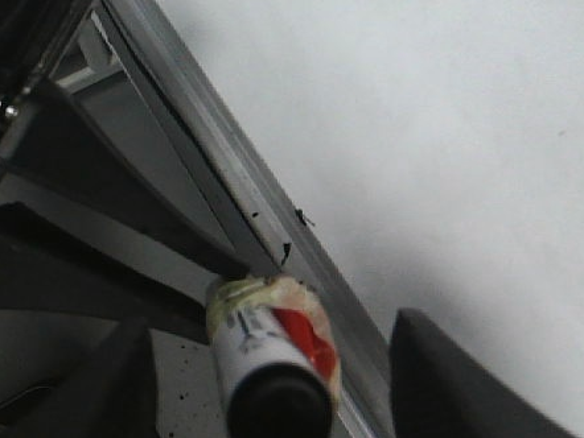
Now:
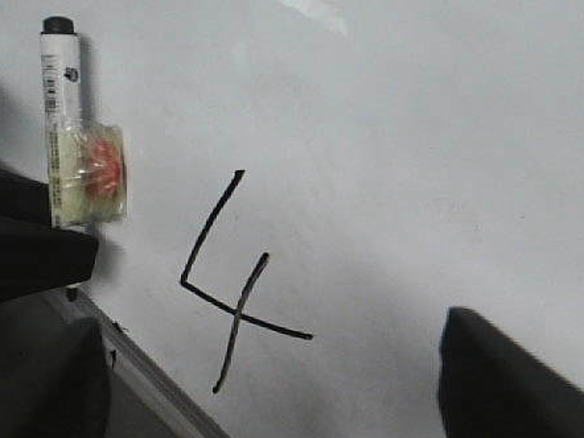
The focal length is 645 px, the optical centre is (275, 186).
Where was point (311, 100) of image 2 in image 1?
out of view
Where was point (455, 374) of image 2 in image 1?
on the gripper
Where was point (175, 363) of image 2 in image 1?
[370, 288]
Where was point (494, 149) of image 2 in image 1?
out of view
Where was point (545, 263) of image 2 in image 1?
out of view
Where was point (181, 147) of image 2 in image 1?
[495, 5]
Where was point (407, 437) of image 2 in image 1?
out of view
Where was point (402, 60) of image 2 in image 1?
out of view
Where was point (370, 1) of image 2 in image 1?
out of view
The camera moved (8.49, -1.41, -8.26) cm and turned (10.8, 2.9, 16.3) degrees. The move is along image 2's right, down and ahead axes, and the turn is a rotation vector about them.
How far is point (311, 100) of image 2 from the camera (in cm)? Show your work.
Match in image 1: out of view, so can't triangulate
Estimated depth ≈ 24.7 cm
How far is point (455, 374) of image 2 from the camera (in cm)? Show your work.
Match in image 1: it moves with the camera, so can't triangulate
Estimated depth ≈ 10.3 cm
